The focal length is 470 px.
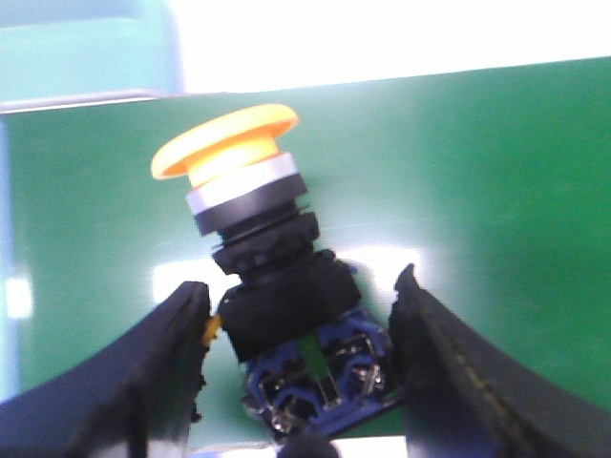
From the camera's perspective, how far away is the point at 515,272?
194 millimetres

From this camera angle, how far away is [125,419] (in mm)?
68

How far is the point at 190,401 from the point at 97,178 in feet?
0.457

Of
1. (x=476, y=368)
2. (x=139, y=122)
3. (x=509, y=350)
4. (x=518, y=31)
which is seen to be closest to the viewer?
(x=476, y=368)

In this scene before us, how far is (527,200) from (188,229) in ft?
0.476

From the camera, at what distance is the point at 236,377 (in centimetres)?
19.7

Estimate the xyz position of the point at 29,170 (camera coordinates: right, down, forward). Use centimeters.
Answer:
(-12.6, -1.7, 21.4)

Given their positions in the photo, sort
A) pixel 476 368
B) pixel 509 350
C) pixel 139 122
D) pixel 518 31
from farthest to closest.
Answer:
pixel 518 31
pixel 139 122
pixel 509 350
pixel 476 368

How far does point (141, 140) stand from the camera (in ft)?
0.695

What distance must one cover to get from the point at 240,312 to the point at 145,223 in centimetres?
11.6

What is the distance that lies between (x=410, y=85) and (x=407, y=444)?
14.8 cm

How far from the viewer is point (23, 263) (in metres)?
0.210

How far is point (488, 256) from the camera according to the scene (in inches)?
7.71

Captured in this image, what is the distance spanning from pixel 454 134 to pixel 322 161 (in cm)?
5.9

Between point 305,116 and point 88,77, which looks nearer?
point 305,116

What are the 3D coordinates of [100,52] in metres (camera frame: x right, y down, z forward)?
(-0.129, -0.097, 0.296)

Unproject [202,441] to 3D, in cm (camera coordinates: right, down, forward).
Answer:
(-4.2, 9.6, 19.4)

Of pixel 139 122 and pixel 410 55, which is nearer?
pixel 139 122

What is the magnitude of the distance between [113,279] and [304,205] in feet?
0.294

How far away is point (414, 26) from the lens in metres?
0.288

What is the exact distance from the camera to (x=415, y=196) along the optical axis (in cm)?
20.1

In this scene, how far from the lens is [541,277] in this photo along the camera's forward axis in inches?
7.60

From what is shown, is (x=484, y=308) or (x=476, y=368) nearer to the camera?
(x=476, y=368)
